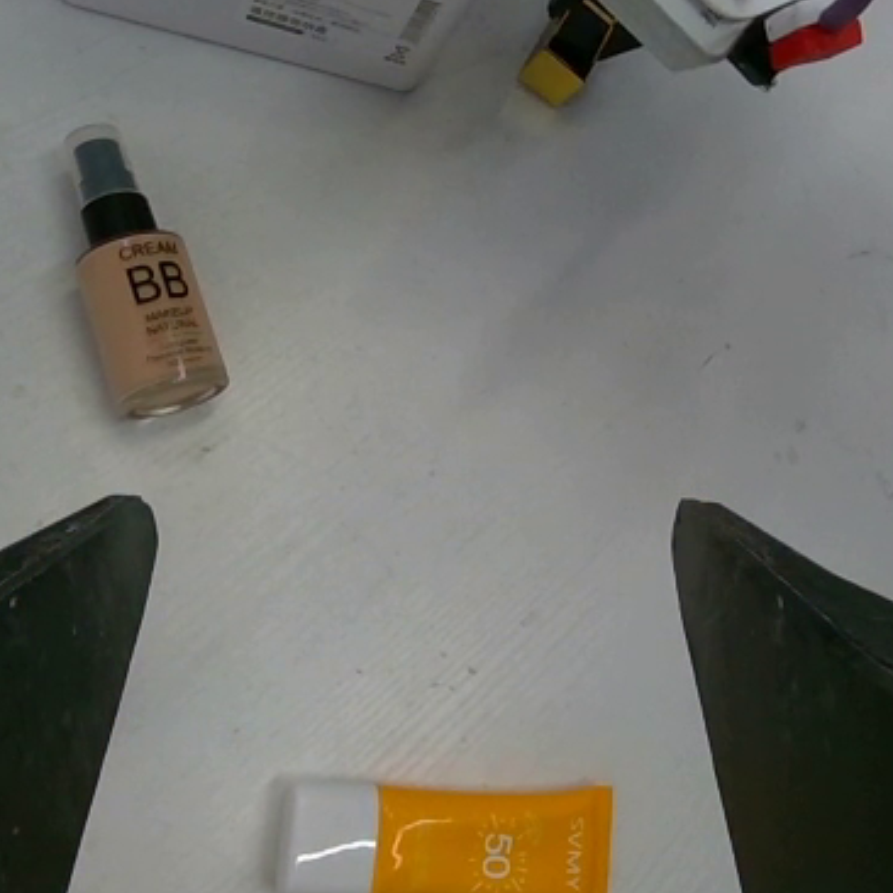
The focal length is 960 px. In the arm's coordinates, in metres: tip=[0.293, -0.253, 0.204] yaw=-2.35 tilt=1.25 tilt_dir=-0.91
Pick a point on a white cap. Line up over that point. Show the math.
White cap: pixel (333, 813)
Spot straight below the gripper: (217, 637)
Error right in the image ≈ 0.038 m
Error up in the image ≈ -0.053 m
Image right, in the arm's axes = (cos(yaw), sin(yaw)) = (cos(-2.35), sin(-2.35)) = (-0.703, -0.711)
Image up, in the arm's axes = (-sin(yaw), cos(yaw)) = (0.711, -0.703)
Move = error right × image right + error up × image up = 0.038 × (-0.703, -0.711) + (-0.053) × (0.711, -0.703) = (-0.064, 0.010) m
Target = tip + move = (0.293, -0.253) + (-0.064, 0.010) = (0.229, -0.243) m
Length of the move = √((-0.064)² + 0.010²) = 0.065 m
Already lined up (within 0.02 m)? 0.065 ≥ 0.02, so no
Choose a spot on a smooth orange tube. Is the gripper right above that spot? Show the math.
Smooth orange tube: pixel (496, 850)
Spot straight below the gripper: (217, 637)
Error right in the image ≈ 0.092 m
Error up in the image ≈ -0.065 m
Image right, in the arm's axes = (cos(yaw), sin(yaw)) = (cos(-2.35), sin(-2.35)) = (-0.703, -0.711)
Image up, in the arm's axes = (-sin(yaw), cos(yaw)) = (0.711, -0.703)
Move = error right × image right + error up × image up = 0.092 × (-0.703, -0.711) + (-0.065) × (0.711, -0.703) = (-0.111, -0.020) m
Target = tip + move = (0.293, -0.253) + (-0.111, -0.020) = (0.182, -0.273) m
Length of the move = √((-0.111)² + (-0.020)²) = 0.113 m
Lined up (within 0.02 m)? 0.113 ≥ 0.02, so no
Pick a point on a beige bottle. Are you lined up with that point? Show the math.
Beige bottle: pixel (154, 337)
Spot straight below the gripper: (217, 637)
Error right in the image ≈ -0.032 m
Error up in the image ≈ 0.085 m
Image right, in the arm's axes = (cos(yaw), sin(yaw)) = (cos(-2.35), sin(-2.35)) = (-0.703, -0.711)
Image up, in the arm's axes = (-sin(yaw), cos(yaw)) = (0.711, -0.703)
Move = error right × image right + error up × image up = -0.032 × (-0.703, -0.711) + 0.085 × (0.711, -0.703) = (0.083, -0.037) m
Target = tip + move = (0.293, -0.253) + (0.083, -0.037) = (0.376, -0.290) m
Length of the move = √(0.083² + (-0.037)²) = 0.091 m
Lined up (within 0.02 m)? 0.091 ≥ 0.02, so no
